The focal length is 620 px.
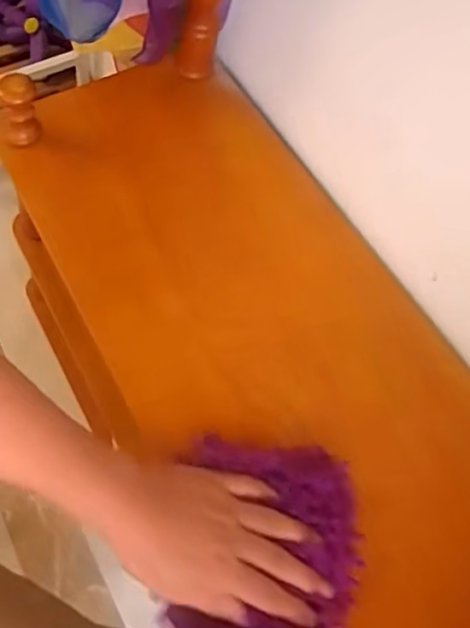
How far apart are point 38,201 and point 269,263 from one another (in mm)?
245

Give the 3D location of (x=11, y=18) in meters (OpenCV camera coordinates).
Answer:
(-0.439, -0.586, 1.118)

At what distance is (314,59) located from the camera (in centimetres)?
65.3

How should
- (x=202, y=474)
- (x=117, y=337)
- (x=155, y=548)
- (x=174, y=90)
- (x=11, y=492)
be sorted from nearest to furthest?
(x=155, y=548) → (x=202, y=474) → (x=117, y=337) → (x=174, y=90) → (x=11, y=492)

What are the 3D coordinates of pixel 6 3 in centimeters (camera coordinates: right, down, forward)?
(-45.0, -61.5, 111.4)

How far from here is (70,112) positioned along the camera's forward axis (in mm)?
658

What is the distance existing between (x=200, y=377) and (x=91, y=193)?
0.22m

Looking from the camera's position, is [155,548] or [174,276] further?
[174,276]

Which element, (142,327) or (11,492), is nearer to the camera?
(142,327)

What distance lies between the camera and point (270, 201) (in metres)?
0.67

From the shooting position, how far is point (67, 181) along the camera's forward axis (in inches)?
24.79

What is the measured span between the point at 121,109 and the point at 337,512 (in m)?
0.45

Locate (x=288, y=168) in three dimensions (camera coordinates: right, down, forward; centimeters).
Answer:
(5.6, -16.3, 70.1)

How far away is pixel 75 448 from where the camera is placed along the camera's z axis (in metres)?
0.45

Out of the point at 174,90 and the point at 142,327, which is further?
the point at 174,90

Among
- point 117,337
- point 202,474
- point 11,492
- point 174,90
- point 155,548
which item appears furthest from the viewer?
point 11,492

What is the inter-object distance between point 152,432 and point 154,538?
10.7 cm

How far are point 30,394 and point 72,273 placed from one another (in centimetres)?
19.8

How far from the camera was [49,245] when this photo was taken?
61.4 cm

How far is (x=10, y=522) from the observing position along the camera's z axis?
3.138ft

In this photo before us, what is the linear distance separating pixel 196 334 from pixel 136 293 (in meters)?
0.07

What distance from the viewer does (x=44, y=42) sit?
1120 mm

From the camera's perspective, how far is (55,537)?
3.167 ft
